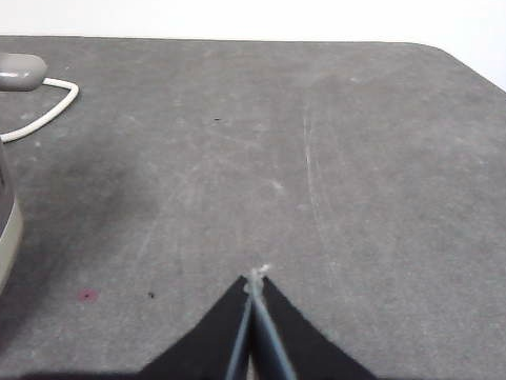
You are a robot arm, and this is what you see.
In end-effector terms, how much left/right and up/down until the tool tip points at the grey lever? 120 mm left / 45 mm up
Tell me the along-axis distance from the gripper's tips to the grey lever. around 112 mm
